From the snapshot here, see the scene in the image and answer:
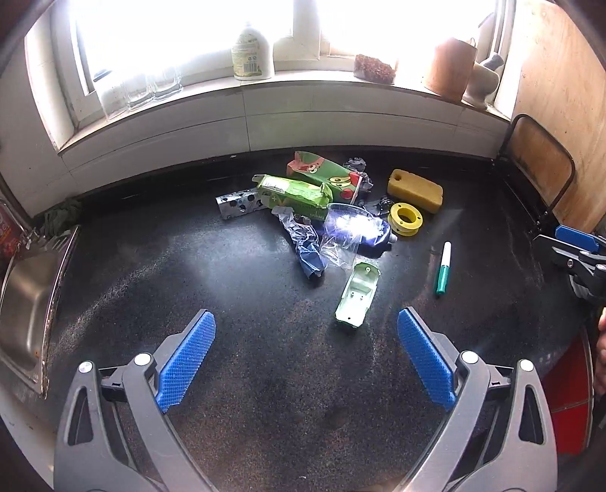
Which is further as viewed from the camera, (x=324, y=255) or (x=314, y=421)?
(x=324, y=255)

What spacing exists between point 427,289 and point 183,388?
1.019 ft

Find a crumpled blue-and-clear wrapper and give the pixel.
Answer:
(306, 246)

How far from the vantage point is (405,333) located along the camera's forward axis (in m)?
0.101

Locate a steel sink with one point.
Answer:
(23, 303)

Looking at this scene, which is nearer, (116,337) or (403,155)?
(116,337)

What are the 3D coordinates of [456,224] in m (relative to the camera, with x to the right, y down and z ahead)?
(0.282, -0.038, 0.364)

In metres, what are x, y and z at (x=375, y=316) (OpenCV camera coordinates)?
(0.089, 0.088, 0.270)

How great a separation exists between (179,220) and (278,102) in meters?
0.261

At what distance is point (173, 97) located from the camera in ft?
0.966

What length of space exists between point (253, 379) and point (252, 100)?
401mm

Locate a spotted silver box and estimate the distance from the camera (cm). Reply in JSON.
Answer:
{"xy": [237, 201], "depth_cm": 35.2}

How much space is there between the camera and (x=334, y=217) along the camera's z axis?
343mm

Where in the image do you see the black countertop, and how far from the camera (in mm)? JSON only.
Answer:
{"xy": [265, 379], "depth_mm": 224}

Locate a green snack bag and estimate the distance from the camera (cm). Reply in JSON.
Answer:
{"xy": [292, 194], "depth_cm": 31.2}

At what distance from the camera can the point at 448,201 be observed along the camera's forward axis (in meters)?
0.399

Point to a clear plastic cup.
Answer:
[341,237]

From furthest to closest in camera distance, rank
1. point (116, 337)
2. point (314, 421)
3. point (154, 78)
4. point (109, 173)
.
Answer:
point (109, 173) → point (154, 78) → point (116, 337) → point (314, 421)

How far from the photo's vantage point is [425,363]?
7.7cm

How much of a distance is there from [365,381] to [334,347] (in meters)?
0.055

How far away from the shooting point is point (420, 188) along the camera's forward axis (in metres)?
0.371

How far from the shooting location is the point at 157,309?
0.867ft

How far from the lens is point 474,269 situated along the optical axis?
0.308 metres
